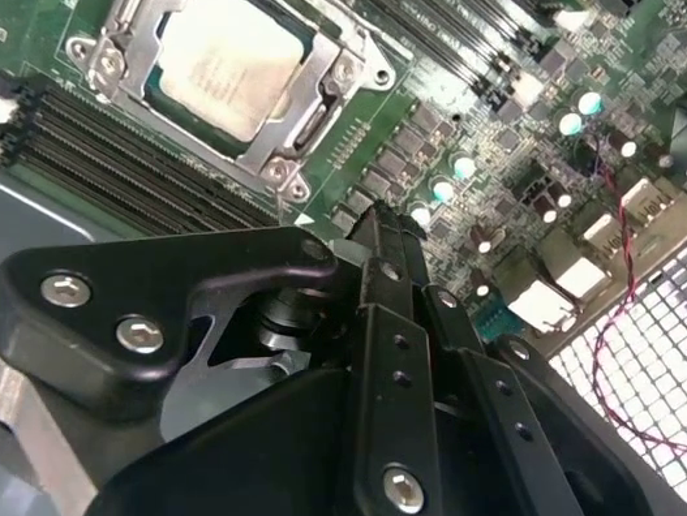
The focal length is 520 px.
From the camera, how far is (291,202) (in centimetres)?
21.5

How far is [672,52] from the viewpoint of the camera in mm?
182

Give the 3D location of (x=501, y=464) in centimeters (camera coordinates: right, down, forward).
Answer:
(2.3, 3.0, 7.5)

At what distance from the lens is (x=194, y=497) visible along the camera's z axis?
57mm

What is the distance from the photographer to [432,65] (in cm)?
18.6

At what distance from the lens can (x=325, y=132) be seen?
7.68 inches

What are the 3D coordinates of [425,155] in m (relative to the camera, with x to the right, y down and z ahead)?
(0.032, -0.040, 0.202)

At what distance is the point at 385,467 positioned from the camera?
2.51 inches

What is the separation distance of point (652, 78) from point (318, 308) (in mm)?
160

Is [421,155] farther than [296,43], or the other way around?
[421,155]

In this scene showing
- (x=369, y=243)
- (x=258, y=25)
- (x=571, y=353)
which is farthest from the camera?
(x=571, y=353)

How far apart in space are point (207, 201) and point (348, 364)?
0.469 ft

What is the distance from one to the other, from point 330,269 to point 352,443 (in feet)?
0.15

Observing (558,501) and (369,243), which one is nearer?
(558,501)

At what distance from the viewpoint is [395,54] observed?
0.18 m

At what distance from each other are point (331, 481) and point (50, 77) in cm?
19.0

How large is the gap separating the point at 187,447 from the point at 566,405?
0.244ft

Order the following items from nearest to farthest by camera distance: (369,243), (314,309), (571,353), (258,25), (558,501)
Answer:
1. (558,501)
2. (314,309)
3. (369,243)
4. (258,25)
5. (571,353)

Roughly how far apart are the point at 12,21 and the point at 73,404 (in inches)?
6.83

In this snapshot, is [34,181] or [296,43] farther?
[34,181]

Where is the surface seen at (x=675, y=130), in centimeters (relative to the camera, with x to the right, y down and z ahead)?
(12.7, -4.9, 19.4)

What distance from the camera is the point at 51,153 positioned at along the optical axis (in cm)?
20.3

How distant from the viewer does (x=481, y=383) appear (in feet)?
0.29
